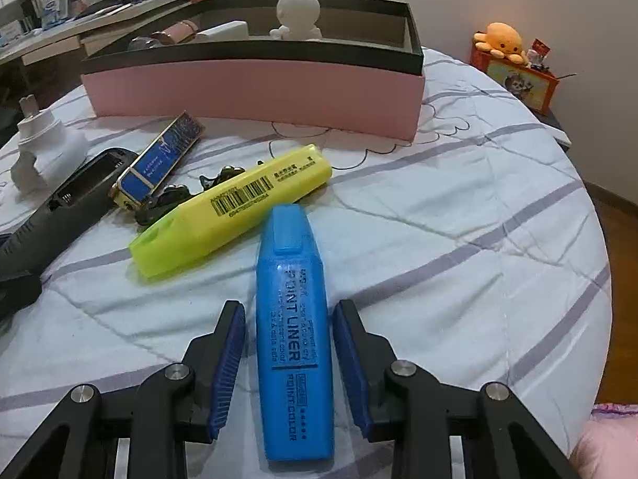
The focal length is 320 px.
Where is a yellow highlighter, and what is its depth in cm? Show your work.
Pixel: (230, 212)
Endpoints: (212, 185), (242, 234)
Apparent span = √((242 - 212)² + (234 - 185)²) = 57 px
Real span ≈ 2.6 cm
Distance = focal length · real span / apparent span = 320 · 2.6 / 57 = 14.6 cm
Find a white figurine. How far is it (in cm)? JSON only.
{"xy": [298, 13], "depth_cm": 26.2}
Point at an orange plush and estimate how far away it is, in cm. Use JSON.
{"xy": [505, 42], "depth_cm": 75.2}
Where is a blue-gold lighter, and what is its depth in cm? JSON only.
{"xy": [160, 165], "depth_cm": 17.4}
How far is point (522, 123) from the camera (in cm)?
21.1
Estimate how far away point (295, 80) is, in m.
0.189
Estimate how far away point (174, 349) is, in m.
0.112
